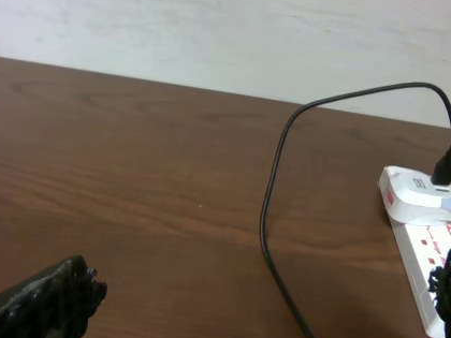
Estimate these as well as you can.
Query: what's the forward distance to the white adapter at (x=425, y=206) from the fingertips along the gripper's pointing direction
(Unit: inches) No need to be exact. Say it as you would aloud.
Result: Eight inches.
Query: does the gripper need to shift right to line up with the white adapter at (x=425, y=206)
Result: Yes.
